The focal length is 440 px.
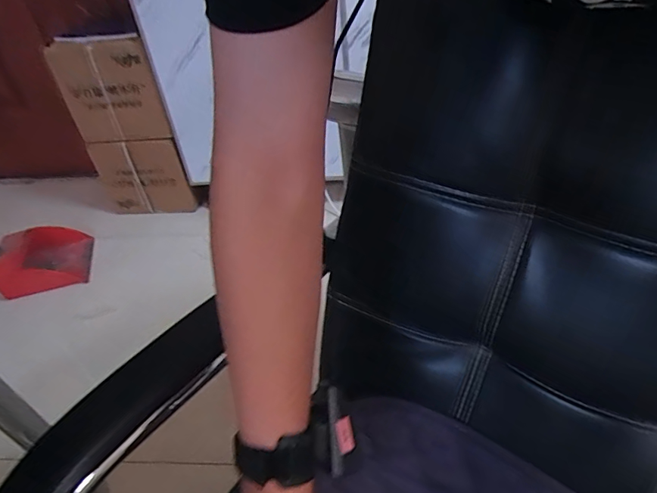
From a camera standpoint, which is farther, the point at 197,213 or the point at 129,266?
the point at 197,213

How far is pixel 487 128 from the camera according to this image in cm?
40.1

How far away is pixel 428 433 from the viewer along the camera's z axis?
45.5cm

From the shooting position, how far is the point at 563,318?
15.46 inches

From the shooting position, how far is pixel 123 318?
1486 millimetres

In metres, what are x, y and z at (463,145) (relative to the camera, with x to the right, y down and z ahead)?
(0.126, -0.094, 0.410)

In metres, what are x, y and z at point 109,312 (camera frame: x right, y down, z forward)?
(-0.712, 0.215, 1.433)

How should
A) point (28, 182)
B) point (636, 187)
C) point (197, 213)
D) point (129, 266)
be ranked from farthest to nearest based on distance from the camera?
1. point (28, 182)
2. point (197, 213)
3. point (129, 266)
4. point (636, 187)

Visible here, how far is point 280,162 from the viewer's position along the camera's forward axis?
0.920 feet

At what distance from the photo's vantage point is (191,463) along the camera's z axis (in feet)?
3.108

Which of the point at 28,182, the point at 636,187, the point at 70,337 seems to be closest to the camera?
the point at 636,187

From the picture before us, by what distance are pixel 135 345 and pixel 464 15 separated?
149.1cm

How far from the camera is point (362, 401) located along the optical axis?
1.499 feet

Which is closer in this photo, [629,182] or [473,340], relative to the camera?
[629,182]

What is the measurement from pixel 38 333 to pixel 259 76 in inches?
51.28

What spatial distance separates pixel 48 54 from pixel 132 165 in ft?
1.276

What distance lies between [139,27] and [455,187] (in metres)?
1.202

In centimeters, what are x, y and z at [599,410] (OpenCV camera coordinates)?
(24.3, 14.7, 39.6)

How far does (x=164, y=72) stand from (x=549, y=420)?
136.0 cm

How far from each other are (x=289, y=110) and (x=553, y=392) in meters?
0.356

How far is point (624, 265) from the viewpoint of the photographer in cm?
36.1

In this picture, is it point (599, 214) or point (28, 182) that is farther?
point (28, 182)

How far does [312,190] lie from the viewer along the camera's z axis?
1.003 feet
